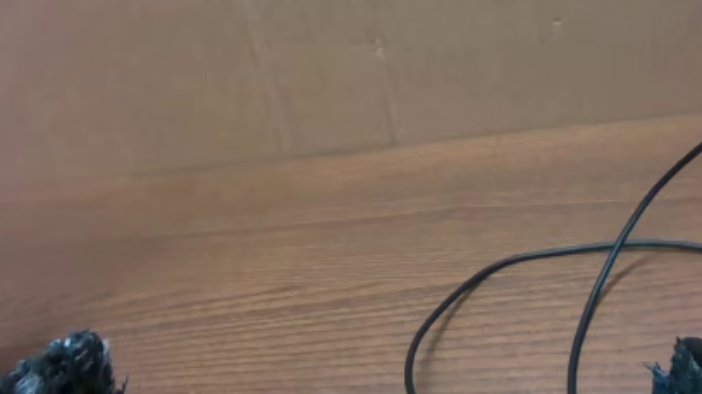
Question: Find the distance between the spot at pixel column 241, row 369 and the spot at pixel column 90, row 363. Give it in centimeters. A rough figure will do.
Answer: Roughly 32 cm.

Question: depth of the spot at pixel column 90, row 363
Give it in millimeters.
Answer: About 90 mm.

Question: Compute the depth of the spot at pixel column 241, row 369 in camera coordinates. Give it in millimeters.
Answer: That's 392 mm.

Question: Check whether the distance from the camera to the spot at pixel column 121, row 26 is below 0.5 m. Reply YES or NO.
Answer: NO

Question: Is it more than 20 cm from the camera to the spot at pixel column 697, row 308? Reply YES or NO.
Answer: YES

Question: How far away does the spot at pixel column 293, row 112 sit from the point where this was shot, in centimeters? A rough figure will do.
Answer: Around 67 cm.

